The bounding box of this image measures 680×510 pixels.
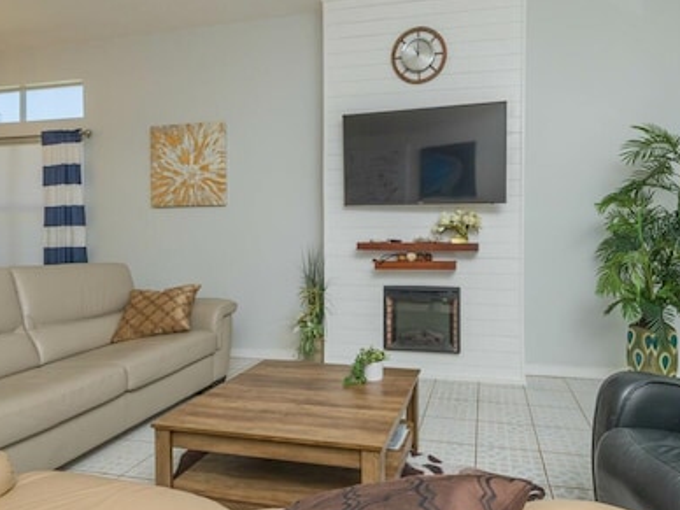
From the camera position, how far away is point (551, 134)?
10.4 feet

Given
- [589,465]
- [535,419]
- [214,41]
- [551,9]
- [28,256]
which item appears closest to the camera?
[589,465]

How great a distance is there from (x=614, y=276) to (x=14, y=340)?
11.0ft

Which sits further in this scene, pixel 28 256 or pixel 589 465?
pixel 28 256

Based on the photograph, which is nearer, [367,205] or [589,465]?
[589,465]

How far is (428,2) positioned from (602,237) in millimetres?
2196

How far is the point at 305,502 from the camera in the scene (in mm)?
642

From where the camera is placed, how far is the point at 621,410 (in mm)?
1423

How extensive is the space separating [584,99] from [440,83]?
1089 mm

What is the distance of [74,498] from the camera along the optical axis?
1.15 meters

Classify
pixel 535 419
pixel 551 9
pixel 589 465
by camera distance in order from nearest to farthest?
pixel 589 465 → pixel 535 419 → pixel 551 9

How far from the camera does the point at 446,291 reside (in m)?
3.27

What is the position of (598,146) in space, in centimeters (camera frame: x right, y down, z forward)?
(195, -82, 307)

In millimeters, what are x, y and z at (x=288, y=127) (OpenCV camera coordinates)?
(-426, -1135, 3866)

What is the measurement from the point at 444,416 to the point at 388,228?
4.72 feet

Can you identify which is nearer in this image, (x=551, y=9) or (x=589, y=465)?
(x=589, y=465)

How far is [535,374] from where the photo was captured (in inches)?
131

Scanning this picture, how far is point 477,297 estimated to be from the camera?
324cm

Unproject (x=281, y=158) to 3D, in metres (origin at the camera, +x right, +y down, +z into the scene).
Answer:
(-0.49, -0.86, 3.91)

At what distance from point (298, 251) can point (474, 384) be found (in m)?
1.82

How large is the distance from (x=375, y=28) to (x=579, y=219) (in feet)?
7.05

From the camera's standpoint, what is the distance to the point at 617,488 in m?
1.28

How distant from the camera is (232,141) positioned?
4033 mm
